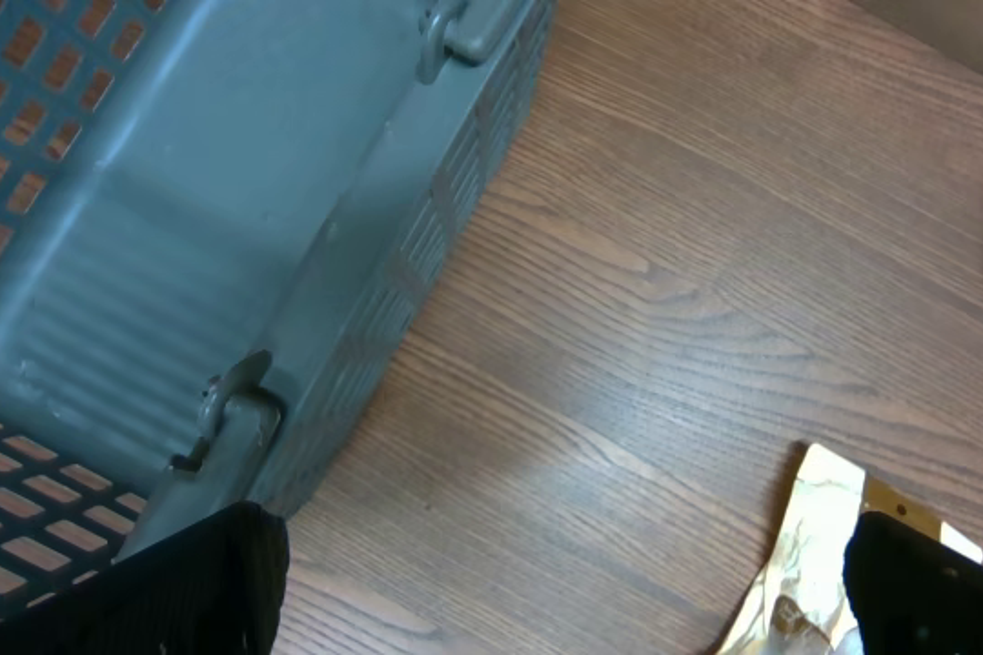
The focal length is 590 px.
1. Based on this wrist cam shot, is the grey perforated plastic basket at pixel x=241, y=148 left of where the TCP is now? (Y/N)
Y
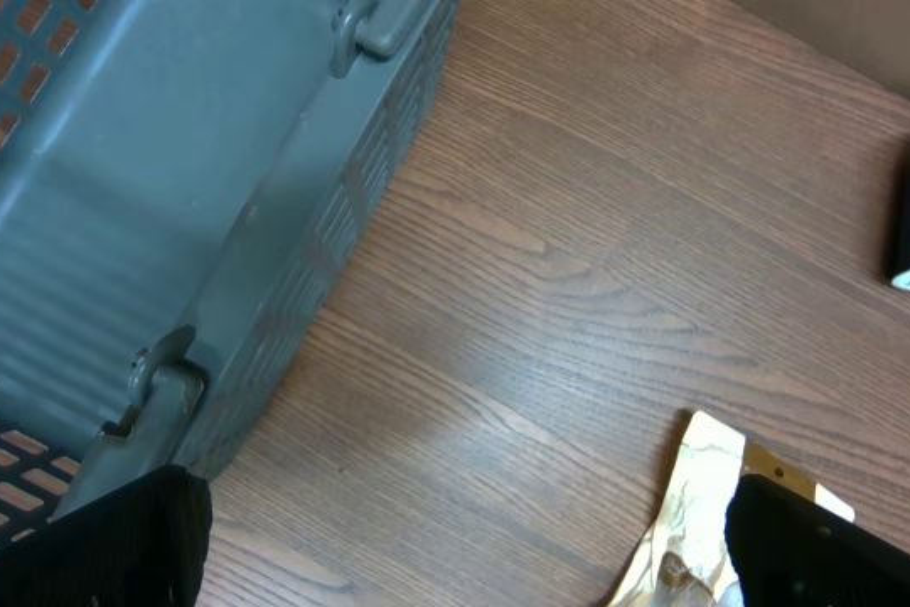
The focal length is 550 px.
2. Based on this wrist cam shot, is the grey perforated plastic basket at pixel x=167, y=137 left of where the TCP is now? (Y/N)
Y
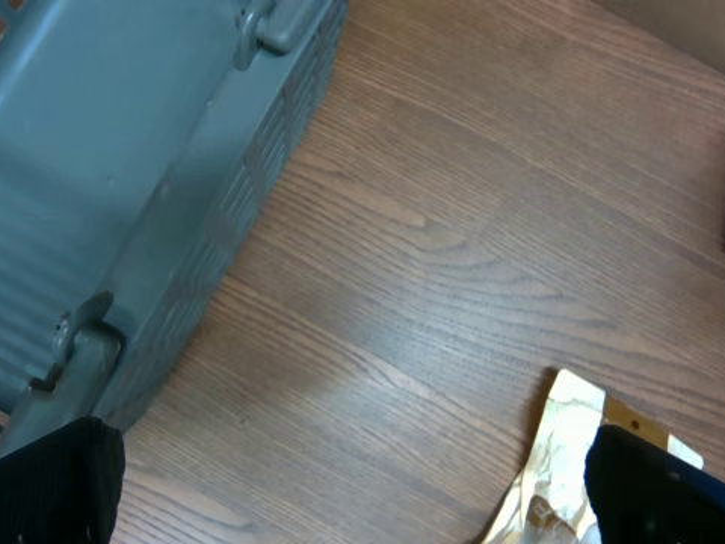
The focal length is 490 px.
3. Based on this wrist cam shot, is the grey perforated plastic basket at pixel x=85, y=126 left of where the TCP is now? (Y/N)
Y
